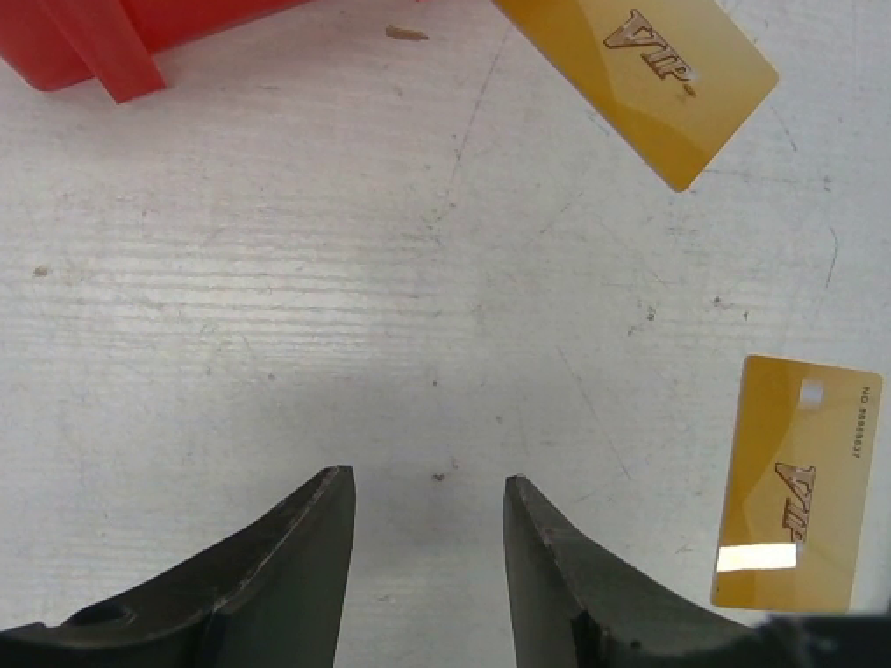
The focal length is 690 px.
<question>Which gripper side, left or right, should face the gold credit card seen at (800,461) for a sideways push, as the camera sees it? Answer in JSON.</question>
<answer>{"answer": "right"}</answer>
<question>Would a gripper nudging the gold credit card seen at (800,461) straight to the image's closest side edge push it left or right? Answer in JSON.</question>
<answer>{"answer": "right"}</answer>
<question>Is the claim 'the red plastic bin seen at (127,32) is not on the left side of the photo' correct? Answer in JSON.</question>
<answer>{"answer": "no"}</answer>
